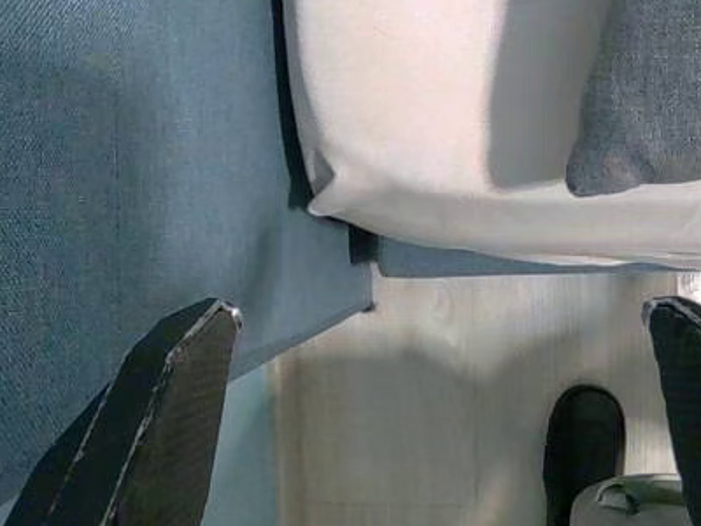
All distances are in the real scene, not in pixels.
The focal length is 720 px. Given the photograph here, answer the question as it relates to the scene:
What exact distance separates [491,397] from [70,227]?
1.913 feet

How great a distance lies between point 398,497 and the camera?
71.7 centimetres

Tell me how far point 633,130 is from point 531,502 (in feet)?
1.78

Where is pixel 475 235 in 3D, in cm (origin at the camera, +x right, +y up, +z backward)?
(5.7, 1.3, -31.8)

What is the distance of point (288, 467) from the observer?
72.7 centimetres

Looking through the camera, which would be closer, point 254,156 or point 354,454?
point 254,156

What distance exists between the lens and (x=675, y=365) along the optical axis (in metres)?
0.10

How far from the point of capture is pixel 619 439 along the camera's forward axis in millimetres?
656

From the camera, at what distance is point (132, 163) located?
204 mm

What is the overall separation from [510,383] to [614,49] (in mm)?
504

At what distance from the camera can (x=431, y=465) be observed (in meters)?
0.71

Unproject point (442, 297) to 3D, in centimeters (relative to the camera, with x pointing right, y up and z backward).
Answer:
(9.3, -3.3, -71.2)

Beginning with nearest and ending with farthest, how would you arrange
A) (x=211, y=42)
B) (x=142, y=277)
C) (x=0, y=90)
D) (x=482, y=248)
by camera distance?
(x=0, y=90)
(x=142, y=277)
(x=211, y=42)
(x=482, y=248)

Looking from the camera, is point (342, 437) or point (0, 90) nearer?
point (0, 90)

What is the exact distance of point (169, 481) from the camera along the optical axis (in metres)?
0.08

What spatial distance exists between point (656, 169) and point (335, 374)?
530 millimetres

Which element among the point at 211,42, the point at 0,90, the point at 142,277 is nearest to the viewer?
the point at 0,90

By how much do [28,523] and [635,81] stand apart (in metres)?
0.22

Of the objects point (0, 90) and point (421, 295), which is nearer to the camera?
point (0, 90)

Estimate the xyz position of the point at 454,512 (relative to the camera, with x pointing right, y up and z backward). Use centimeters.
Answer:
(10.4, -24.8, -70.6)

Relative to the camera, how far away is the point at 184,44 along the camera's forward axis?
24.1cm

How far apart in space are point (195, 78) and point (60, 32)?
82 mm

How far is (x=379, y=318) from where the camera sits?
72.5 cm
